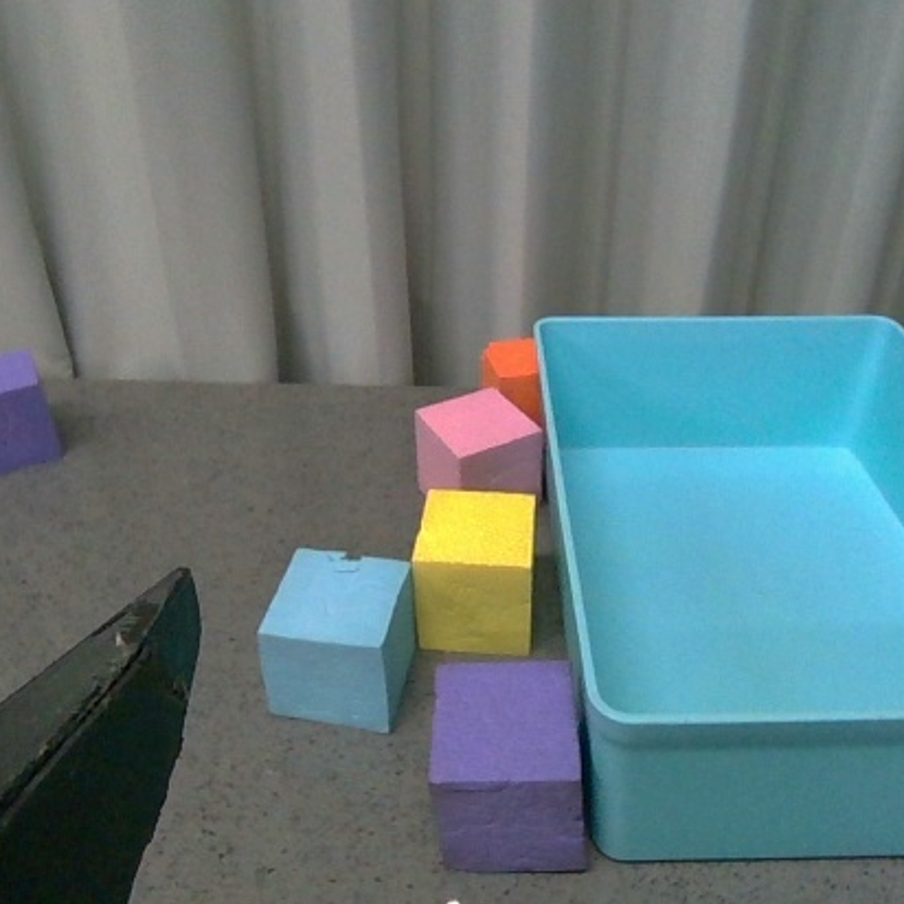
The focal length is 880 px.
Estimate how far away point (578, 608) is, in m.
0.34
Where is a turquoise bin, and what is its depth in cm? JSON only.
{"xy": [766, 479], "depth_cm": 59.7}
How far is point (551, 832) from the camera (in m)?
0.34
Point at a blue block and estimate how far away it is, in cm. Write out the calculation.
Position in the image: (339, 626)
Opposite edges: (323, 720), (351, 555)
Apparent size = sqrt((351 - 323)^2 + (720 - 555)^2) = 167 px
Physical size ≈ 8.0 cm
Distance = focal length * physical size / apparent size = 880 * 8.0 / 167 = 42.2 cm
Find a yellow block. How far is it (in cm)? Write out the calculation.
Position in the image: (475, 545)
Opposite edges: (412, 570), (529, 574)
Apparent size = sqrt((529 - 412)^2 + (574 - 570)^2) = 117 px
Physical size ≈ 5.8 cm
Distance = focal length * physical size / apparent size = 880 * 5.8 / 117 = 43.6 cm
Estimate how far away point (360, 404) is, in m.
0.69
